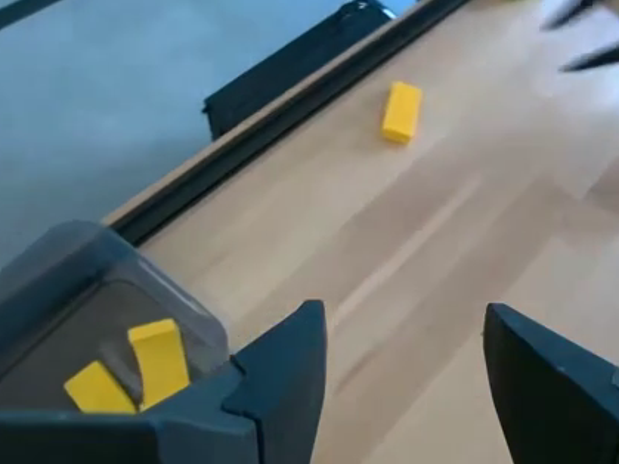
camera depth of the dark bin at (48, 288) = 354 millimeters.
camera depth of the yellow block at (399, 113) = 456 millimeters.
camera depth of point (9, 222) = 1286 millimeters.
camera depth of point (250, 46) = 1578 millimeters.
